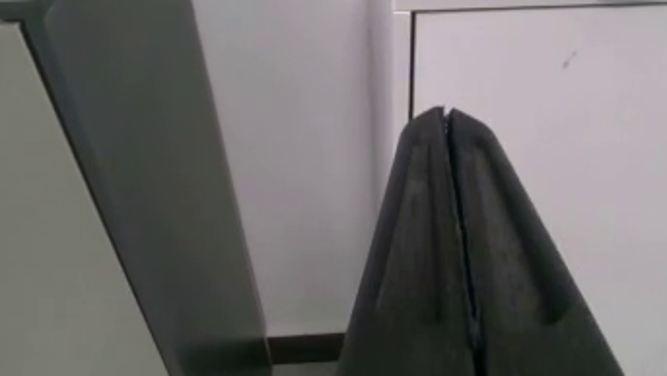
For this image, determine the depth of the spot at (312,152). 62.7 cm
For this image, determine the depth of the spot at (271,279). 74.6 cm
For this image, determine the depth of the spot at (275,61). 56.2 cm
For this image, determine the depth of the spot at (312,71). 56.7 cm
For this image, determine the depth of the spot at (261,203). 67.3 cm
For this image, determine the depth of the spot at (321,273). 73.9 cm
